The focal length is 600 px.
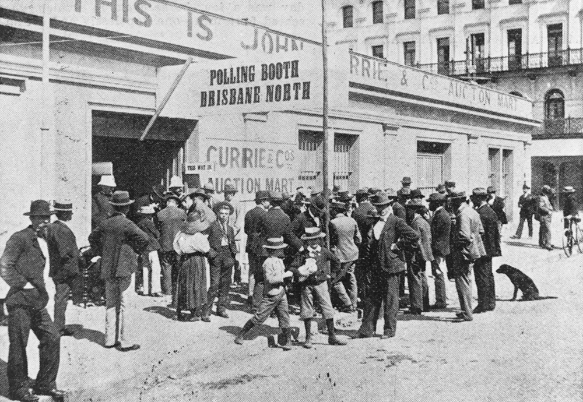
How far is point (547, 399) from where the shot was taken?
5.37m

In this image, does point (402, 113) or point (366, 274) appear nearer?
point (366, 274)

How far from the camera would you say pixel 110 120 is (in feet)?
37.4

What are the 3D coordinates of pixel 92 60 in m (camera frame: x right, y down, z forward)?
(-3.52, -2.49, 10.59)

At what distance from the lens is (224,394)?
18.6 feet

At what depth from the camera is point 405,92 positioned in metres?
18.0

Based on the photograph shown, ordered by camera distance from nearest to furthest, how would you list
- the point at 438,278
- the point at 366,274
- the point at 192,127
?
the point at 366,274, the point at 438,278, the point at 192,127

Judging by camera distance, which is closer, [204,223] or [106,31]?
[204,223]

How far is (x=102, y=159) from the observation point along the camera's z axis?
43.7 feet

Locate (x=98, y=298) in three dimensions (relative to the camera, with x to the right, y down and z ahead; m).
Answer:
(-2.85, 1.44, 8.85)

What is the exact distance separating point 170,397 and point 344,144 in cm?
1186

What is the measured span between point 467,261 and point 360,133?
27.9 ft

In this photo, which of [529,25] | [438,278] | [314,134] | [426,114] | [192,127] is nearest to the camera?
[438,278]

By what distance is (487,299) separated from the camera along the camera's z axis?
911 centimetres

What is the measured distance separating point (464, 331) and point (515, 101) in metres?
19.3

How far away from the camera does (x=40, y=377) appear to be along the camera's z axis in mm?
5480

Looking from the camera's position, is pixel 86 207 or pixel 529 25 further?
pixel 529 25

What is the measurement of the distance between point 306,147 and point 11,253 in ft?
35.2

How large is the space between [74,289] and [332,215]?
3826mm

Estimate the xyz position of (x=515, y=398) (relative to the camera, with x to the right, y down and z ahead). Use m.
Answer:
(2.03, 1.80, 5.43)

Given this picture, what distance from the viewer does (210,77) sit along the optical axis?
1011 cm

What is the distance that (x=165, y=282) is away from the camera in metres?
10.0

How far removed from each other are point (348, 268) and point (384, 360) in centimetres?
252
